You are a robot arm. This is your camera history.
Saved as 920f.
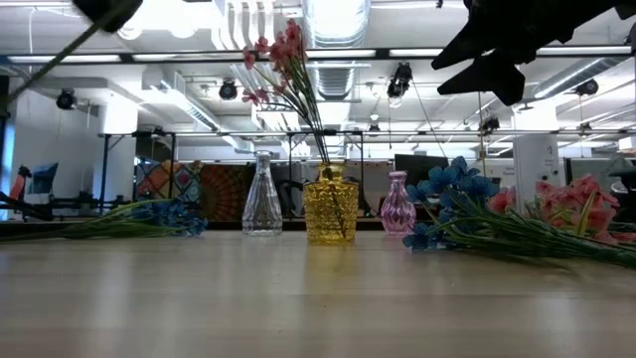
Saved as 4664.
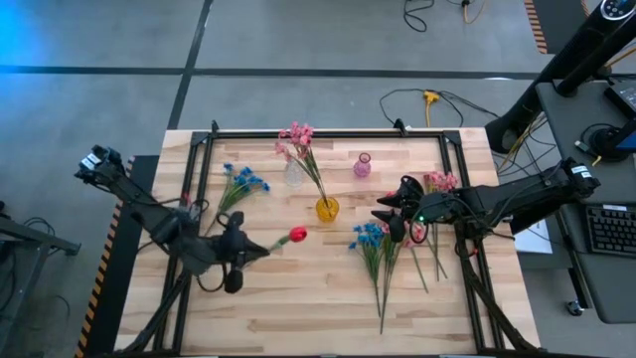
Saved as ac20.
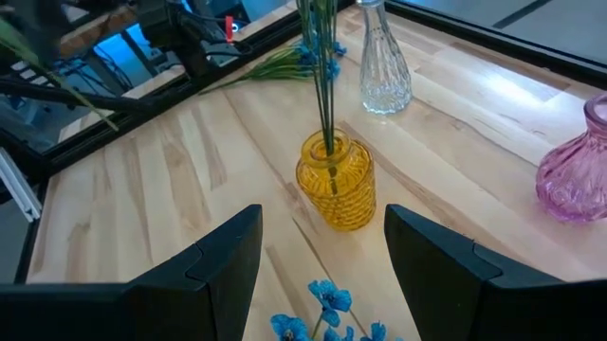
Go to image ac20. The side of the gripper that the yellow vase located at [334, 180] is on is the right.
